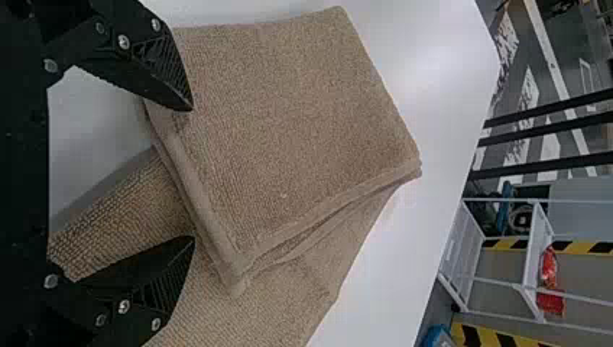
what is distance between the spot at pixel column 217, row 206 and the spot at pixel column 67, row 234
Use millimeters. About 74 mm
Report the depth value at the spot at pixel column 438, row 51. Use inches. About 17.6 in
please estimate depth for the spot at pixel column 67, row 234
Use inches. About 5.9 in
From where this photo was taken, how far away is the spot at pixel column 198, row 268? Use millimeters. About 188 mm
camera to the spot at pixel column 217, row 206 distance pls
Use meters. About 0.192 m
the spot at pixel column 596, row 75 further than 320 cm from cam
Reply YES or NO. YES
